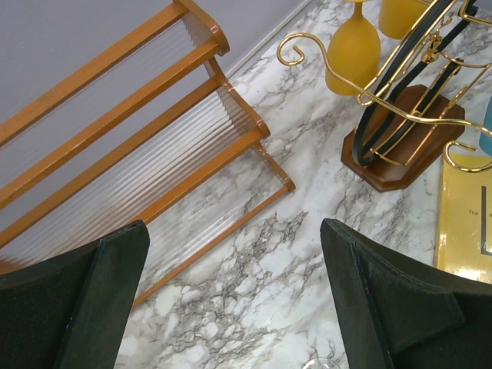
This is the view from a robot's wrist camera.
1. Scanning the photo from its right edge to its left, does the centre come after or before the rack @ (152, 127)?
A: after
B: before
B
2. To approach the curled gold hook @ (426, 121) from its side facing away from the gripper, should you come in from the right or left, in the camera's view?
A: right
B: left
A
